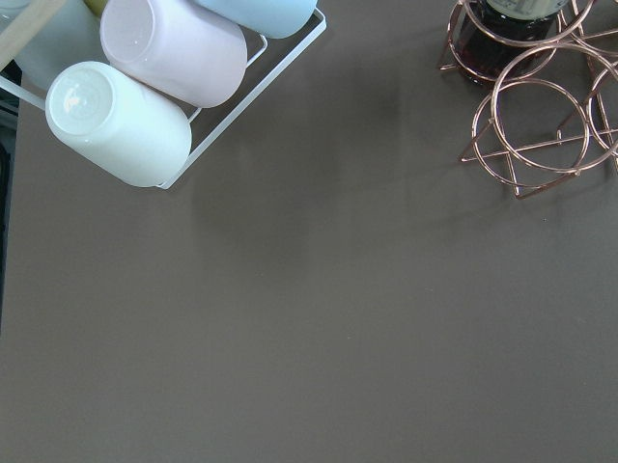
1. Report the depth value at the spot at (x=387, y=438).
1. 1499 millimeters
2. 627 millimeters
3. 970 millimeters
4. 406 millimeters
4. 406 millimeters
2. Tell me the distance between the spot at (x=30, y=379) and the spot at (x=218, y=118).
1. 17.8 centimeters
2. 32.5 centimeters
2. 32.5 centimeters
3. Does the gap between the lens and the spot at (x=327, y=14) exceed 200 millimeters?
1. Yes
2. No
1. Yes
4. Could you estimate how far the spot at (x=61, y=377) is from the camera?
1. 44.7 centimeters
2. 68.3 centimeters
1. 44.7 centimeters
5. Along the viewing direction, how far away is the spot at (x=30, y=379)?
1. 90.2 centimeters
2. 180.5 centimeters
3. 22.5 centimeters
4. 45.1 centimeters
4. 45.1 centimeters
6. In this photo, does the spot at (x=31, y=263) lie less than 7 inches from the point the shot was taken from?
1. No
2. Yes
1. No
